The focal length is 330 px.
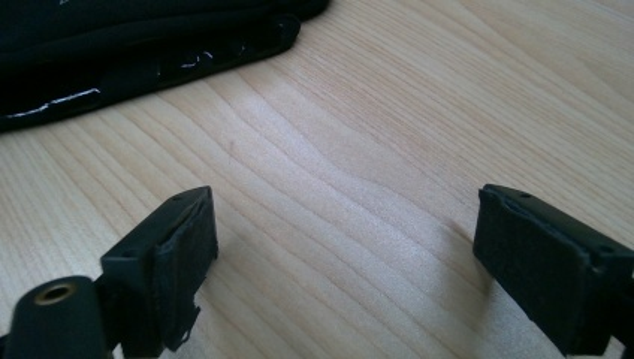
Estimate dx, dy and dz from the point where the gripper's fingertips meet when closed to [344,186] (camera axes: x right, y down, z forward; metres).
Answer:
(0.001, -0.004, 0.002)

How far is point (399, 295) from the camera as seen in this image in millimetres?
97

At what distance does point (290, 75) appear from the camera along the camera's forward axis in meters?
0.139

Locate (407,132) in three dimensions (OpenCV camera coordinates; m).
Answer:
(0.035, -0.018, 0.126)

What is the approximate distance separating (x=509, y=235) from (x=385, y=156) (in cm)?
5.3

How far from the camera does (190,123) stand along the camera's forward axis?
126mm

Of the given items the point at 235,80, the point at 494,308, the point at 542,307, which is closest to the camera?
the point at 542,307

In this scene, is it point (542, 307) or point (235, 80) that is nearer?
point (542, 307)

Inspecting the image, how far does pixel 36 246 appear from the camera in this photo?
10.2 cm

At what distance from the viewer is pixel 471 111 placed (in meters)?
0.131

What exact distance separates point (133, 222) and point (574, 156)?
0.160 meters

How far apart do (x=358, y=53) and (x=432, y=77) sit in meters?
0.035

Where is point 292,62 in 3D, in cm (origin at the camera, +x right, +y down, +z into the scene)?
(-1.1, -5.2, 14.3)

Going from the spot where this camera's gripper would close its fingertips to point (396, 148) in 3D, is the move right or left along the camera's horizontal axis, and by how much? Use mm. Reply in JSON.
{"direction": "right", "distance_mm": 21}

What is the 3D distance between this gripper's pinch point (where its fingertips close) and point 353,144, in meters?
0.023

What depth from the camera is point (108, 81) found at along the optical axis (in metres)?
0.126

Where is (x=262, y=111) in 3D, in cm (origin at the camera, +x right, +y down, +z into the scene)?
(-2.1, -2.7, 13.0)

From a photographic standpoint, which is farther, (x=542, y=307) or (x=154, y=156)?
(x=154, y=156)

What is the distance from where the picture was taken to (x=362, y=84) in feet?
0.450

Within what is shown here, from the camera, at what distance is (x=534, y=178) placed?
0.383 feet

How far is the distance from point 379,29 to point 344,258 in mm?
111

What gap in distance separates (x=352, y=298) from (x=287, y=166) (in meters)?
0.050

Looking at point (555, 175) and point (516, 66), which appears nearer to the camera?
point (555, 175)

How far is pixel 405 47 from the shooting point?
148 millimetres

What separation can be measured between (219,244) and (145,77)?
0.076m

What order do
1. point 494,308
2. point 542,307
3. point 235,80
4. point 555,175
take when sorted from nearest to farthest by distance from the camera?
point 542,307
point 494,308
point 555,175
point 235,80

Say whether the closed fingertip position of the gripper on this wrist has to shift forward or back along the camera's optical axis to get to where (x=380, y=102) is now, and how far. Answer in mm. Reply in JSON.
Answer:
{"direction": "forward", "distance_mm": 20}
